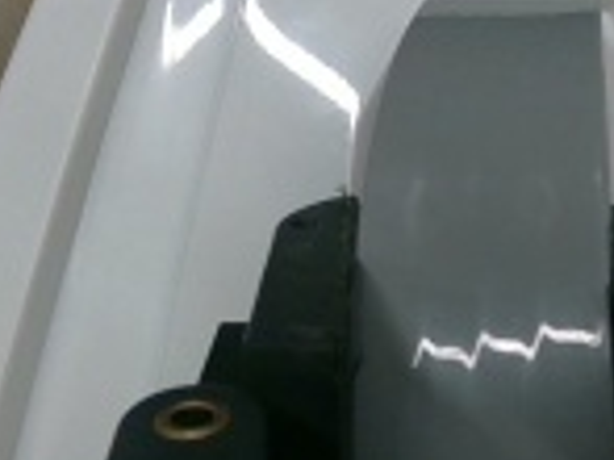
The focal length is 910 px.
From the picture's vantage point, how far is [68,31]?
0.624 feet

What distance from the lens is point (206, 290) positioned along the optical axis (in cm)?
16.7

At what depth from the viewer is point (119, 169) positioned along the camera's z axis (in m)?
0.182

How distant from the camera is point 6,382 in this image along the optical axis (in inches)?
5.76

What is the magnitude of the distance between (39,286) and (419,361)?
0.313ft

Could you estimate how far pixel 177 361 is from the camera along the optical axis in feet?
0.517

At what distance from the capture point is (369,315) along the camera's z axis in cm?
9.1

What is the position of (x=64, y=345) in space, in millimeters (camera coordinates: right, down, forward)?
(-42, 20, 164)

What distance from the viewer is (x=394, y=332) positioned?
0.090 m

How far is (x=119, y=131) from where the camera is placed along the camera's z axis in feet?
0.611

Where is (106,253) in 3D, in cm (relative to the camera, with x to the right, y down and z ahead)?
(-3.7, 0.4, 17.3)

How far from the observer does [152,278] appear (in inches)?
6.68

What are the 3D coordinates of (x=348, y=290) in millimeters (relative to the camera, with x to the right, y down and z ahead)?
(4, 6, 89)

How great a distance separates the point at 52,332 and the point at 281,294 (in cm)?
9.0
